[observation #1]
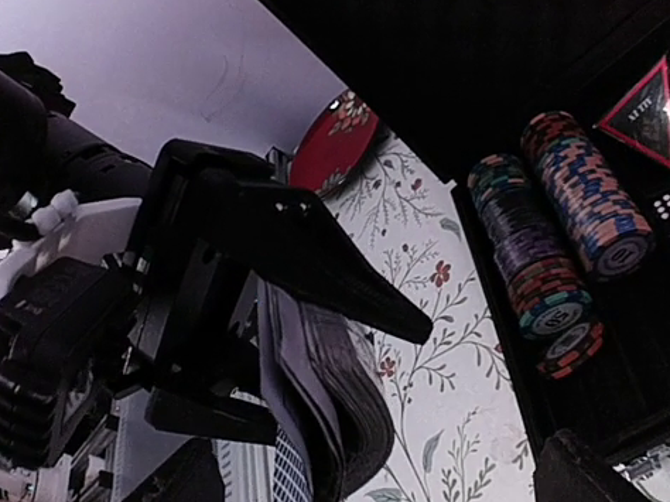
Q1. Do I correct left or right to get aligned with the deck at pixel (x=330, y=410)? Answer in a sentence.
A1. In the photo, the deck at pixel (x=330, y=410) is found to the left of the gripper.

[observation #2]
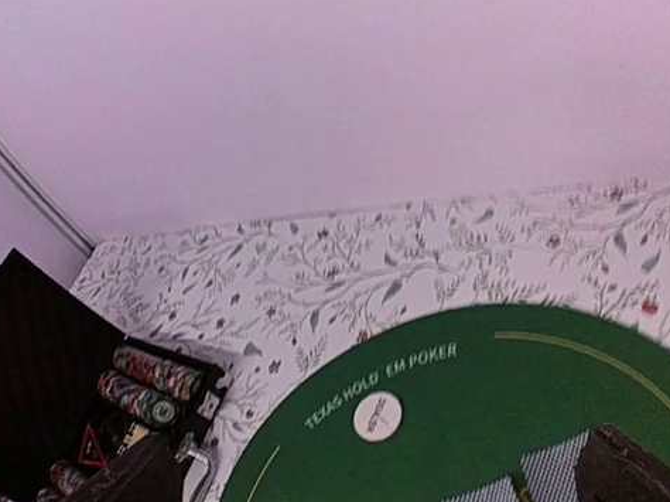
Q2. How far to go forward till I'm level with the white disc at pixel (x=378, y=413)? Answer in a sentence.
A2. The approach depth from the fingertips to the white disc at pixel (x=378, y=413) is about 239 mm.

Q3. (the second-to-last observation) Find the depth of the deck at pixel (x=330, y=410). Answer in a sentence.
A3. As far as I can tell, the deck at pixel (x=330, y=410) is 108 mm from the camera.

